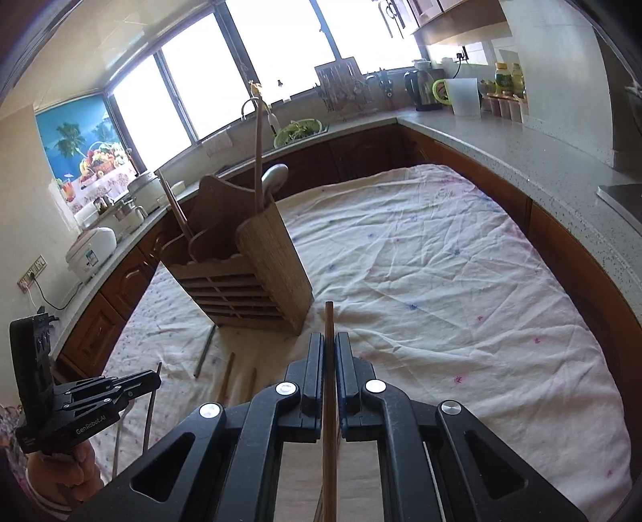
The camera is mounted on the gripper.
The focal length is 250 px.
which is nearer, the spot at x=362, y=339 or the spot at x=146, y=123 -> The spot at x=362, y=339
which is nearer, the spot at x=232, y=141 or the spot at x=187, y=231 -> The spot at x=187, y=231
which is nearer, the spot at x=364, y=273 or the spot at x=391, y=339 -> The spot at x=391, y=339
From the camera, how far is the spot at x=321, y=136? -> Approximately 1056 millimeters
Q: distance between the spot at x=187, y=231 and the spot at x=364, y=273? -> Approximately 238 millimeters
